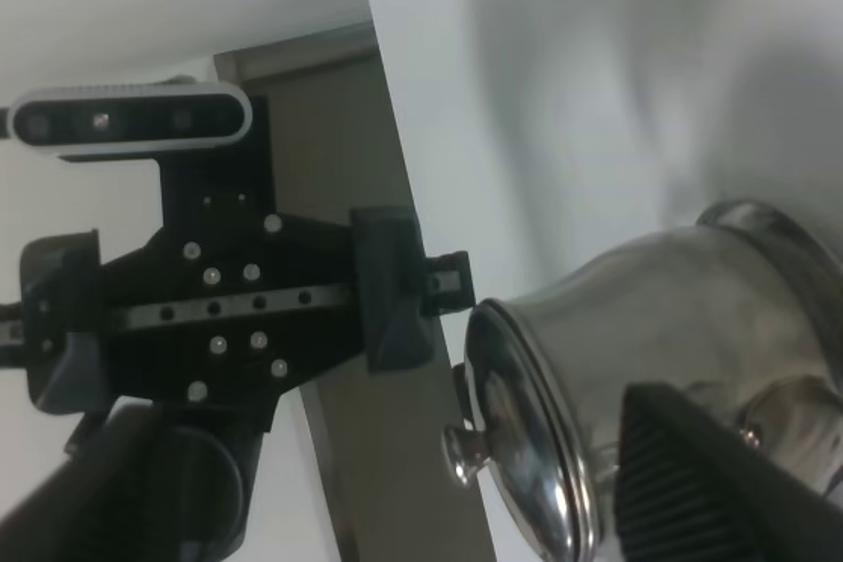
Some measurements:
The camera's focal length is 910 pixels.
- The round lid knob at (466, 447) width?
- 1.2 cm.
